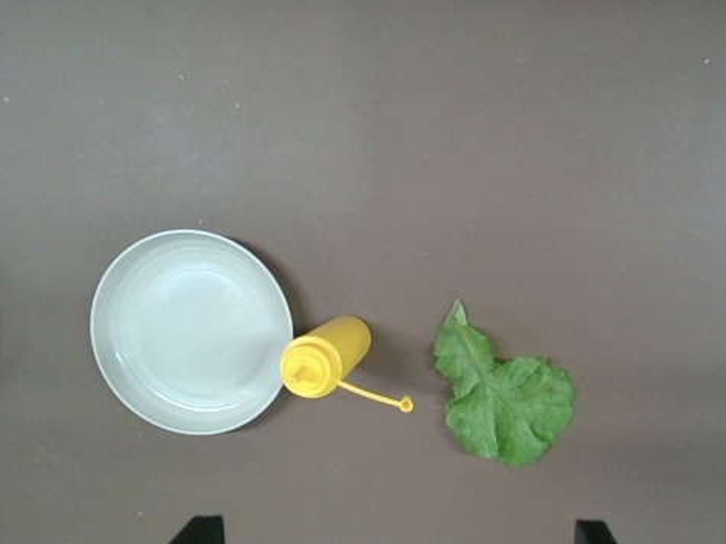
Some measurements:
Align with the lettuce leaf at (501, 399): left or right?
Right, as far as I can tell.

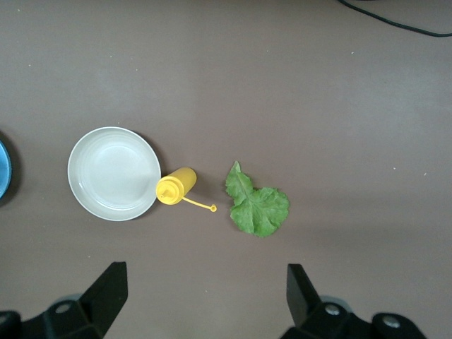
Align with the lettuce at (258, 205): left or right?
Right, as far as I can tell.

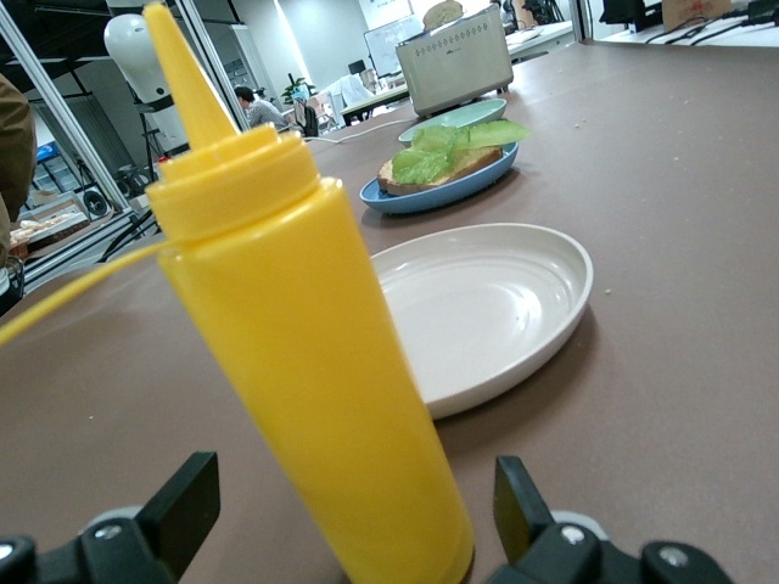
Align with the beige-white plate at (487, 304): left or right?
Right, as far as I can tell.

